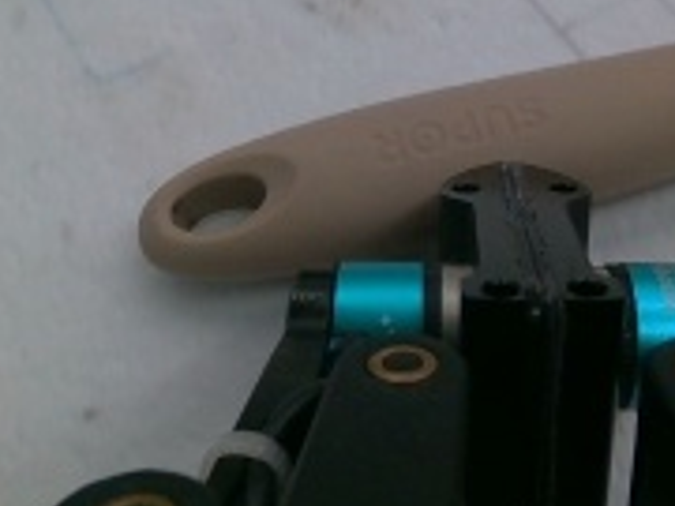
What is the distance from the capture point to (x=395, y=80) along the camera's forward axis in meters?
0.132

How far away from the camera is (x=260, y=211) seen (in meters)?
0.097

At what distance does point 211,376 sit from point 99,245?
2.7 cm

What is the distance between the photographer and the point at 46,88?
135mm

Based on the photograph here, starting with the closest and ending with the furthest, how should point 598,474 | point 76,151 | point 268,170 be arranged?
point 598,474
point 268,170
point 76,151

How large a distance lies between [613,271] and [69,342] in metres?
0.074

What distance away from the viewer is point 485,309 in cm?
7.3

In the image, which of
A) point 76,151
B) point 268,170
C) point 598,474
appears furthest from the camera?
point 76,151

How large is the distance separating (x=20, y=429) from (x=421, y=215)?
60 mm

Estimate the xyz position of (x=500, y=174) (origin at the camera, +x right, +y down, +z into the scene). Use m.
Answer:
(0.019, -0.009, 0.093)

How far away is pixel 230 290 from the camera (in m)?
0.118

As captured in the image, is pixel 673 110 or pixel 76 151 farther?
pixel 76 151

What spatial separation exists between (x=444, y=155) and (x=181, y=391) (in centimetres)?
4.8

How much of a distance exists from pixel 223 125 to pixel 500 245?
0.063 meters

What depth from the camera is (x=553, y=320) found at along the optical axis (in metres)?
0.072

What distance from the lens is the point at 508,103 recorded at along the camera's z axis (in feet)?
0.317

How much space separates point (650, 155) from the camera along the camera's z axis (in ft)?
0.324

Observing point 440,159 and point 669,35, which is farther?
point 669,35

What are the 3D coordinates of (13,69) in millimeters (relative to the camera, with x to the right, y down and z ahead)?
(-52, -30, 137)

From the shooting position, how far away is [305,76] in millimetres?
133

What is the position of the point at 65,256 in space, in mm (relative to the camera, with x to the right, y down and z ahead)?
(-38, 0, 122)

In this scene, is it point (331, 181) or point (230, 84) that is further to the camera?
point (230, 84)

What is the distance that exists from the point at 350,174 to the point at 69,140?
0.056 metres
